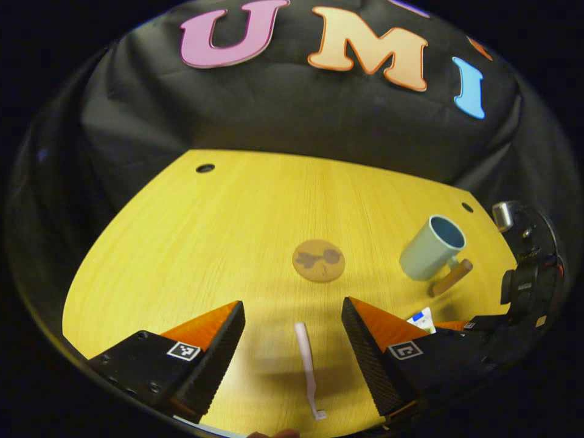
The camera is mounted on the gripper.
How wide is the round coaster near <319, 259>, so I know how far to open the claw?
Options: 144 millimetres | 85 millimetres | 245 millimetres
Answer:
85 millimetres
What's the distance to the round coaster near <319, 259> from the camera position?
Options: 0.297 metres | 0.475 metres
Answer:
0.297 metres
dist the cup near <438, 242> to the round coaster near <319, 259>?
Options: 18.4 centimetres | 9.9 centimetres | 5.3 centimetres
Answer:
18.4 centimetres
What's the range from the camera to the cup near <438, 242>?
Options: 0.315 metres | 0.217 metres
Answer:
0.217 metres
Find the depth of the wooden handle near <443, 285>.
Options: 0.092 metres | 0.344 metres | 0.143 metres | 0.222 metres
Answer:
0.222 metres
